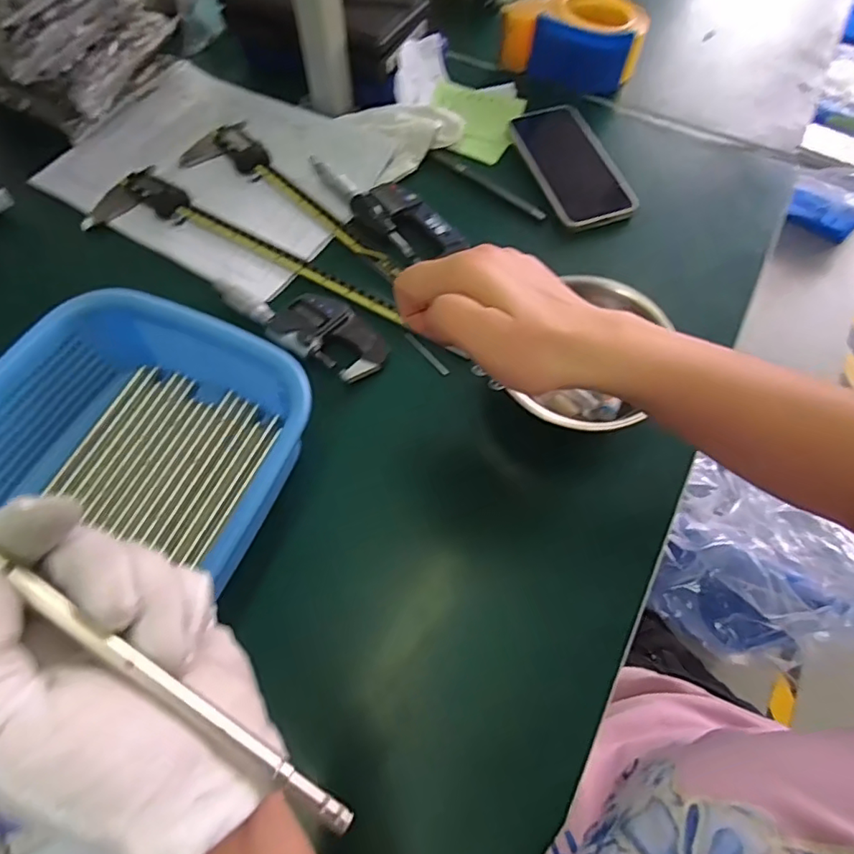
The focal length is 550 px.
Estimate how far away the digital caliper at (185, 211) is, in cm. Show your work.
Opposite edges: (83, 221), (401, 320)
Real span across the view ≈ 29.8 cm
Apparent span = √((401 - 83)² + (320 - 221)²) = 333 px
Depth = focal length · real span / apparent span = 550 · 29.8 / 333 = 49.2 cm
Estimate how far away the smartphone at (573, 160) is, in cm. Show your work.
Opposite edges: (540, 109), (608, 225)
Real span across the view ≈ 12.9 cm
Apparent span = √((608 - 540)² + (225 - 109)²) = 134 px
Depth = focal length · real span / apparent span = 550 · 12.9 / 134 = 52.9 cm
